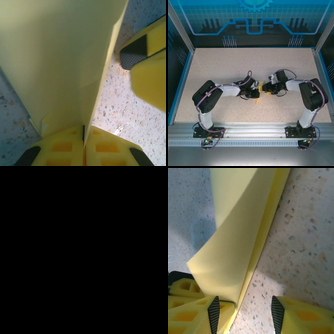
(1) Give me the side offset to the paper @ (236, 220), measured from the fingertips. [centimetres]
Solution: 0.6cm to the left.
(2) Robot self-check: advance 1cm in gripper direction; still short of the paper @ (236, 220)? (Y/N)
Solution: Y.
